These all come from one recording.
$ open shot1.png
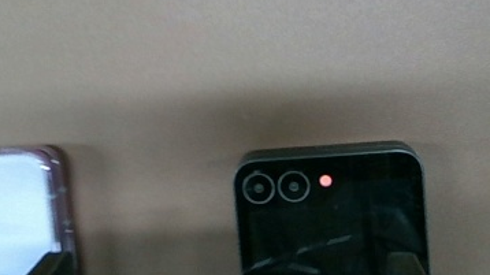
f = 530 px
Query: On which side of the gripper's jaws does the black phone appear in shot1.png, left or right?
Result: right
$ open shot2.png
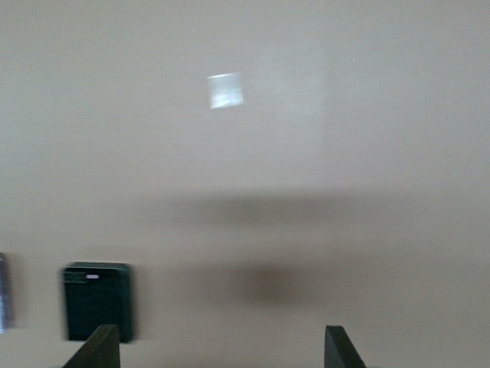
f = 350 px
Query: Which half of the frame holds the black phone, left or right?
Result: left
